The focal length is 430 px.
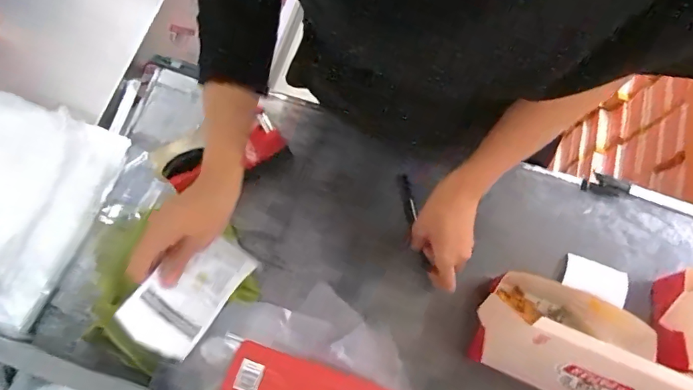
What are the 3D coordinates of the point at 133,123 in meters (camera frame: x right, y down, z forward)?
(-0.317, -0.106, 0.638)

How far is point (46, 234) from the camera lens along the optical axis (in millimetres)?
558

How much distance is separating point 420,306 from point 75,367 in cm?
40.5

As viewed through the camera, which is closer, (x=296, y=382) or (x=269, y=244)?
(x=296, y=382)

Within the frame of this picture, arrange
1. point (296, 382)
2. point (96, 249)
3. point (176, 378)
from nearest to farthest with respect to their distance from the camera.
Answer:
point (296, 382)
point (176, 378)
point (96, 249)

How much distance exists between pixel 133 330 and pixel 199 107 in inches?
14.44

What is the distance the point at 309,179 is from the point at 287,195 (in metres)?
0.038

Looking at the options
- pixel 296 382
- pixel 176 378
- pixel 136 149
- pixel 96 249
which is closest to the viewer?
pixel 296 382

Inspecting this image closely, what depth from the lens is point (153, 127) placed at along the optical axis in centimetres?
64.5

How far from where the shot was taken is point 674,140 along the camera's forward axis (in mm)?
835

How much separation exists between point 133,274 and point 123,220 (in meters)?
0.197

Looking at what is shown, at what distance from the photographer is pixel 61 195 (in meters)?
0.570

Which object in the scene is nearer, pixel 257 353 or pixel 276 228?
pixel 257 353

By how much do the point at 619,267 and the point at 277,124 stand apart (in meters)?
0.510

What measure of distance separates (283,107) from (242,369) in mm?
356

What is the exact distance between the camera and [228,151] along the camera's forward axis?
1.369ft

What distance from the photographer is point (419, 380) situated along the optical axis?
0.531 m

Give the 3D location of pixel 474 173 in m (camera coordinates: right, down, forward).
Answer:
(0.141, -0.024, 0.471)

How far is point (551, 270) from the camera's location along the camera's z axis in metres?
0.574

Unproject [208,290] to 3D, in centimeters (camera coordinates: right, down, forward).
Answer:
(-14.1, 9.8, 43.6)

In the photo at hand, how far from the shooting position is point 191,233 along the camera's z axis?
0.407m

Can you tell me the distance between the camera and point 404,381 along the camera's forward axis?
0.528 meters
